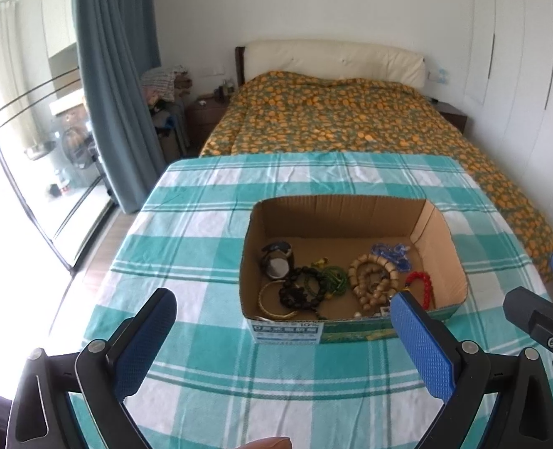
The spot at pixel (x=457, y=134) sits 1.42 m from the camera.
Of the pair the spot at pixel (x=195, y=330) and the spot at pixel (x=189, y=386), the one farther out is the spot at pixel (x=195, y=330).
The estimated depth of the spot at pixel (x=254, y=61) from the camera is 1.89 m.
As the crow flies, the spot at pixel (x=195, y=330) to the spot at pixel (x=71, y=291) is 1.55 m.
